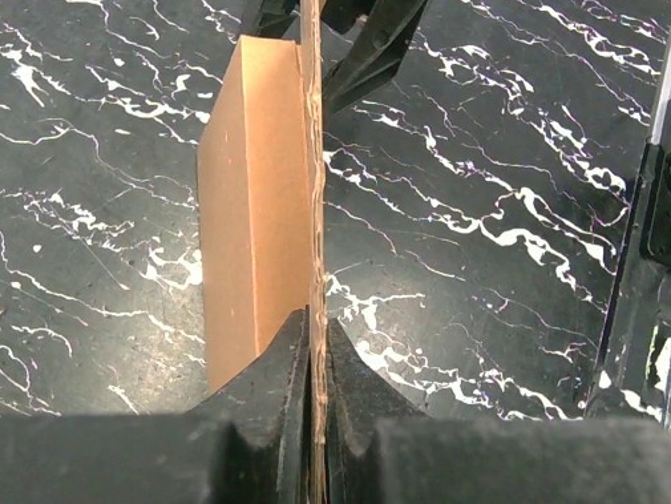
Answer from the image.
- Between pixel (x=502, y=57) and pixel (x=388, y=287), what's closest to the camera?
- Pixel (x=388, y=287).
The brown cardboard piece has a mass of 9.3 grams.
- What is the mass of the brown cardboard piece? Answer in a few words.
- 9.3 grams
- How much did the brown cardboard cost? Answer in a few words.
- Can't tell from the photo
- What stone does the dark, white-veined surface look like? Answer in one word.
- Marble
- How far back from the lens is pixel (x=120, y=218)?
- About 355 millimetres.
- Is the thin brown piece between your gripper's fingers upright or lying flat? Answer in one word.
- Upright
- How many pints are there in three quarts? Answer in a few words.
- Six pints
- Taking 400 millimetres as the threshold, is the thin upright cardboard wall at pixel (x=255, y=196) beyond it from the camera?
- No.
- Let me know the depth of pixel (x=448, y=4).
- About 504 millimetres.
